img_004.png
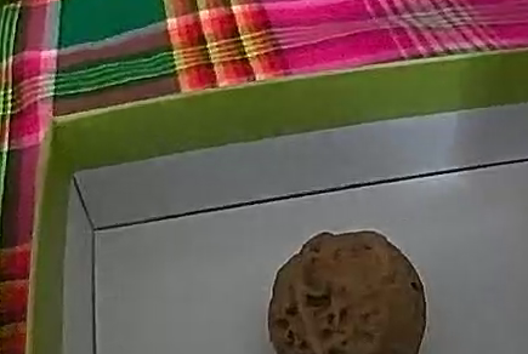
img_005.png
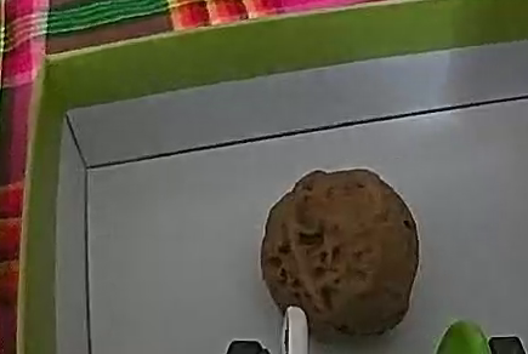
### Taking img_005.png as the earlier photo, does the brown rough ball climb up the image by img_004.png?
No.

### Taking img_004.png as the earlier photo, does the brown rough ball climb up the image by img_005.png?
Yes.

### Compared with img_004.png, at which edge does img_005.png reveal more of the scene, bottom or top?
Bottom.

